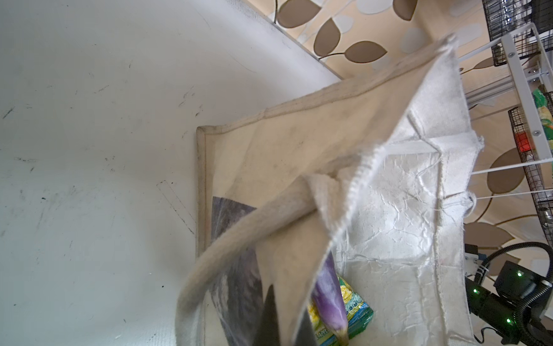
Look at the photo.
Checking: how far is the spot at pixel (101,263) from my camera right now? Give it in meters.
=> 0.233
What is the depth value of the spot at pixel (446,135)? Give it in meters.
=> 0.166
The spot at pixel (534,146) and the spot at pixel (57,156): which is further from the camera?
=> spot at pixel (534,146)
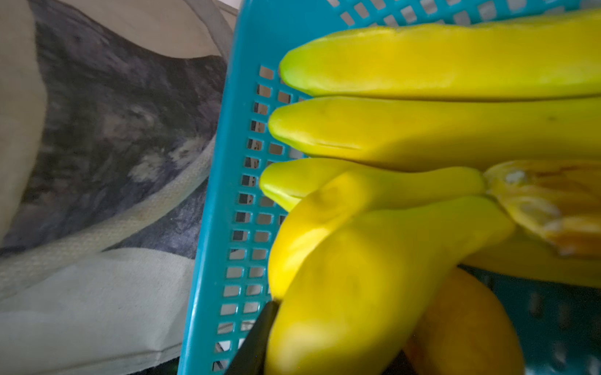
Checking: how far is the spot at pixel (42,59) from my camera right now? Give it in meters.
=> 0.121
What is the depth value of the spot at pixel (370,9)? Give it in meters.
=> 0.121
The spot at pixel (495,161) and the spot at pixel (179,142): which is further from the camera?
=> spot at pixel (179,142)
